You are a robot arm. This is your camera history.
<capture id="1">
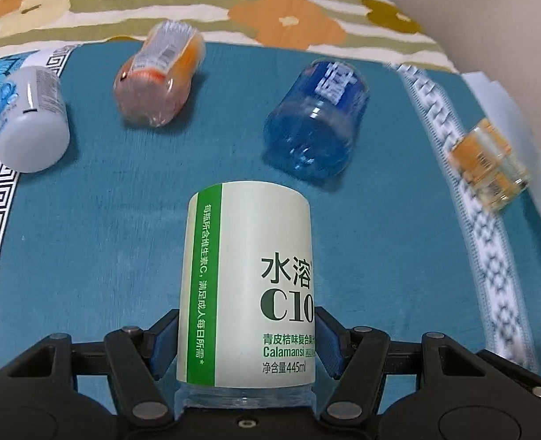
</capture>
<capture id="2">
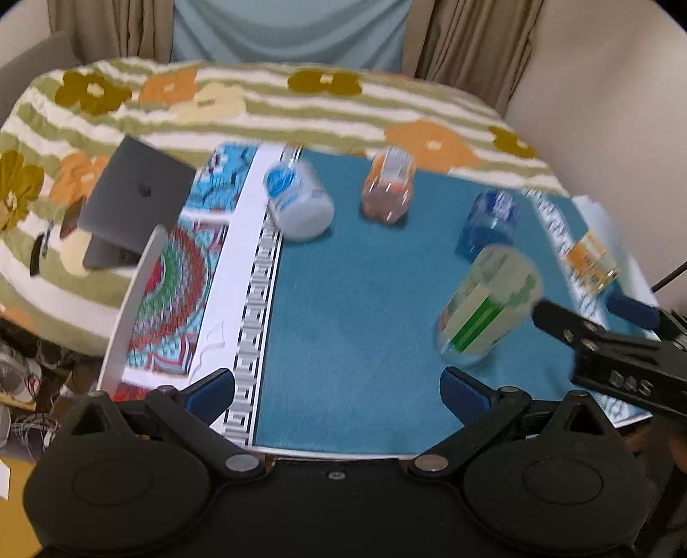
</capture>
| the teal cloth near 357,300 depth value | 31.2 centimeters |
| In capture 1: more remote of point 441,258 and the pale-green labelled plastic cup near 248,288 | point 441,258 |
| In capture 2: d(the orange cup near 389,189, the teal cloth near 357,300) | 12.6 centimeters |
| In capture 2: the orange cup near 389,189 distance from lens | 32.7 centimeters |
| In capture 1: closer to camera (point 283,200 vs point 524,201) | point 283,200 |
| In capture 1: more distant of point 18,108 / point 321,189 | point 321,189 |
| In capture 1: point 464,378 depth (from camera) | 6.5 centimeters |
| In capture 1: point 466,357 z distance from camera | 7.9 centimeters |
